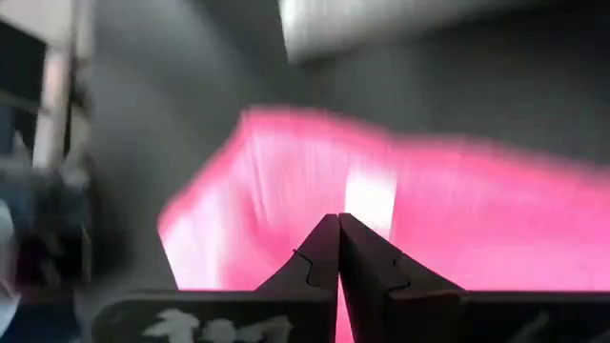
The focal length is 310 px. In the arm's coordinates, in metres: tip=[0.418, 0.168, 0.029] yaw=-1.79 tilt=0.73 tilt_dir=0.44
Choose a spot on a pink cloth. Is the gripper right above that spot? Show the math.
Pink cloth: pixel (429, 210)
Spot straight below the gripper: (370, 227)
Error right in the image ≈ 0.026 m
Error up in the image ≈ 0.008 m
Image right, in the arm's axes = (cos(yaw), sin(yaw)) = (cos(-1.79), sin(-1.79)) = (-0.217, -0.976)
Image up, in the arm's axes = (-sin(yaw), cos(yaw)) = (0.976, -0.217)
Move = error right · image right + error up · image up = 0.026 · (-0.217, -0.976) + 0.008 · (0.976, -0.217) = (0.002, -0.027) m
Target = tip + move = (0.418, 0.168) + (0.002, -0.027) = (0.420, 0.141) m
Length of the move = √(0.002² + (-0.027)²) = 0.027 m
Lined up (within 0.02 m)? 0.027 ≥ 0.02, so no
